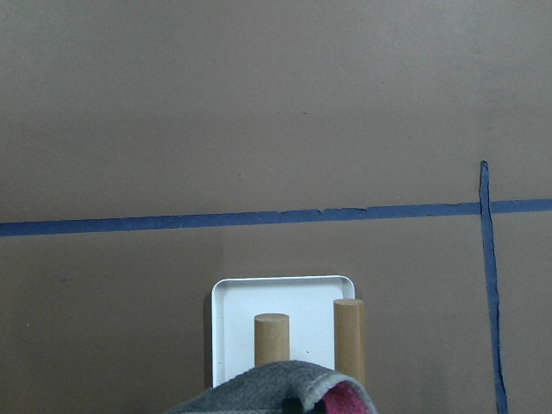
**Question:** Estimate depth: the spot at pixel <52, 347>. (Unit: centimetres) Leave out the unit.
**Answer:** 29.4

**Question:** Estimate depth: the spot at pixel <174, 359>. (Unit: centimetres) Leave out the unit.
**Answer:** 29.9

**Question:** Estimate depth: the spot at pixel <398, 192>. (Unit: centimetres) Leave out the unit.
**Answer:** 32.0

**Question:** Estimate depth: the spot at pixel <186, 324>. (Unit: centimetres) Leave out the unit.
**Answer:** 30.1

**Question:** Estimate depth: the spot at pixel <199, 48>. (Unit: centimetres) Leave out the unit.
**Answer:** 31.8

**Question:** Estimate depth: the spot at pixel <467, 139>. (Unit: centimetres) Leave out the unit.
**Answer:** 32.8

